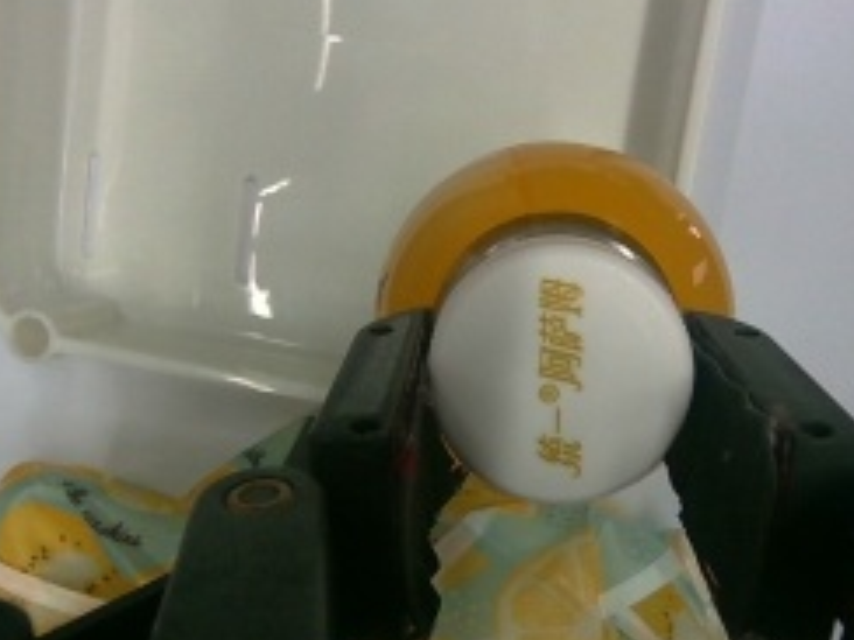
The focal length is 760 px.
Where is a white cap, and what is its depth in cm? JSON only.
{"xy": [561, 351], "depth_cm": 9.0}
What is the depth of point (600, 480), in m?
0.09
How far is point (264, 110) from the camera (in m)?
0.24
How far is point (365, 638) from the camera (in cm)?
7.9
